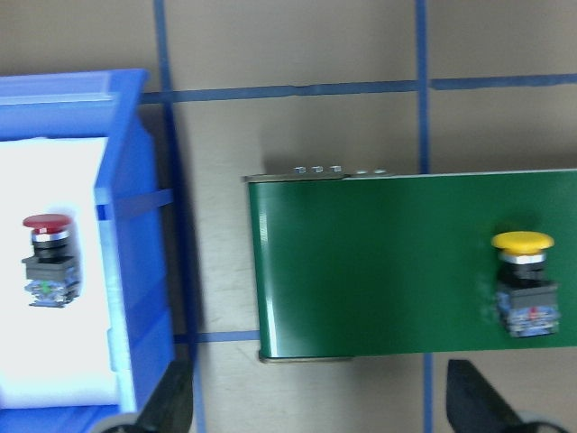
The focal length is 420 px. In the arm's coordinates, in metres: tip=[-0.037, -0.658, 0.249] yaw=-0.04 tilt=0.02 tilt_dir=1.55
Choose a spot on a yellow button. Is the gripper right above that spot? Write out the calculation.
Yellow button: pixel (514, 243)
Where the gripper would land: (307, 267)
Gap right in the image ≈ 0.163 m
Gap up in the image ≈ 0.019 m
Image right, in the arm's axes = (cos(yaw), sin(yaw)) = (cos(-0.04), sin(-0.04)) = (0.999, -0.040)
Image up, in the arm's axes = (-sin(yaw), cos(yaw)) = (0.040, 0.999)
Move = gap right × image right + gap up × image up = 0.163 × (0.999, -0.040) + 0.019 × (0.040, 0.999) = (0.164, 0.012) m
New position = tip + move = (-0.037, -0.658) + (0.164, 0.012) = (0.127, -0.646) m
Length of the move = √(0.164² + 0.012²) = 0.164 m
Lined up (within 0.02 m)? 0.164 ≥ 0.02, so no
